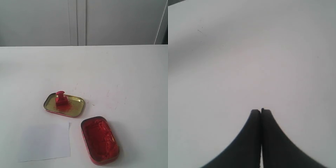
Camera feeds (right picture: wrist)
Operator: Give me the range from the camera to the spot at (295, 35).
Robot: ~41.1cm
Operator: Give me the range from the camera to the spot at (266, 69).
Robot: ~39.4cm
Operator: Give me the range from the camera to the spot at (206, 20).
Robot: ~52.1cm
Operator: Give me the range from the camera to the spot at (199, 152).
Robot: ~35.5cm
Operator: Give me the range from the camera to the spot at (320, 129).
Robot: ~31.2cm
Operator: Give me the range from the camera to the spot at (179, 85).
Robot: ~44.0cm
